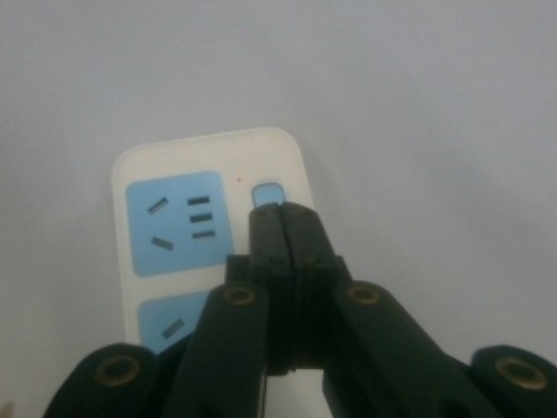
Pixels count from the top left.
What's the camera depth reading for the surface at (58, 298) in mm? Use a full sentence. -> In this image, the depth of the surface at (58, 298) is roughly 145 millimetres.
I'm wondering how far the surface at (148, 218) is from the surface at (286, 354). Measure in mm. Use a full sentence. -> distance from the surface at (286, 354) to the surface at (148, 218) is roughly 72 millimetres
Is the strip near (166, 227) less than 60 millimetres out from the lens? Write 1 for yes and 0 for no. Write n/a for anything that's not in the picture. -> 0
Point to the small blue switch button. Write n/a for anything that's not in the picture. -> (267, 192)
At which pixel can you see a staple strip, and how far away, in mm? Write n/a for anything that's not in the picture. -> n/a
